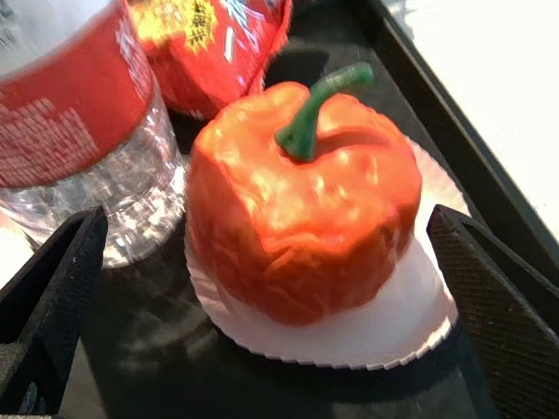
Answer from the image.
[request] Left or right: which way does the crinkly red snack packet travel to reach the glossy orange-red pepper in this shot?
[reply] right
[request] camera-relative depth of the crinkly red snack packet versus the glossy orange-red pepper: farther or closer?
[reply] farther
[request] Which direction on screen, down or up, brings the glossy orange-red pepper to the crinkly red snack packet?
[reply] up
